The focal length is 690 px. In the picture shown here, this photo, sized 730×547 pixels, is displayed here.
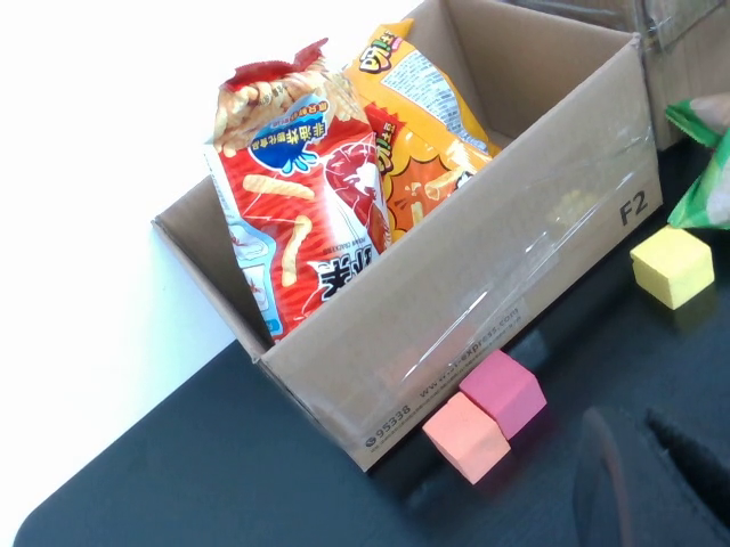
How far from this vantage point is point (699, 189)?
49.6 cm

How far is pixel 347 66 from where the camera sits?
53.5cm

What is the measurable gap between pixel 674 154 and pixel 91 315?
49.8 cm

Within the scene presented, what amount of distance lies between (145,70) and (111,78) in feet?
0.083

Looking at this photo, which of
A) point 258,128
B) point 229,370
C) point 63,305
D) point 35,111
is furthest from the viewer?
point 229,370

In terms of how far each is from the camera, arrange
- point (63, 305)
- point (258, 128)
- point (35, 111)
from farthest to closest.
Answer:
point (63, 305), point (35, 111), point (258, 128)

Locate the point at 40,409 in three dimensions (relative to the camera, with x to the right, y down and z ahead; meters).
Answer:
(-0.269, 0.107, 0.584)

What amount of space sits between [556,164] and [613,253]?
0.119m

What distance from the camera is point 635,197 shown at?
51.7 centimetres

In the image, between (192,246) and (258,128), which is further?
(192,246)

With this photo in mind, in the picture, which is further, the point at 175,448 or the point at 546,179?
the point at 175,448

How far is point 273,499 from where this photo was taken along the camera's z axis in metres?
0.515

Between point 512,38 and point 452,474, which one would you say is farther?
point 512,38

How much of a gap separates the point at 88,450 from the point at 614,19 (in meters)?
0.563

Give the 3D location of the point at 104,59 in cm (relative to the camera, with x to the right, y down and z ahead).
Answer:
(-18.0, -15.7, 48.9)

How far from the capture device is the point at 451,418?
1.490 ft

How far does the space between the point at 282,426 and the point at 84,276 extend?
0.650 feet

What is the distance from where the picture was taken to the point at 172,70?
0.517m

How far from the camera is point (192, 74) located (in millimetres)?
527

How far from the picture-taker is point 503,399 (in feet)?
1.469

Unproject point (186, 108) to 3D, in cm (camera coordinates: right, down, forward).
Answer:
(-13.4, -13.4, 53.5)

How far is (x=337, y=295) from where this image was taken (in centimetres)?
39.7

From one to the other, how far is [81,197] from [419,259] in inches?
10.71
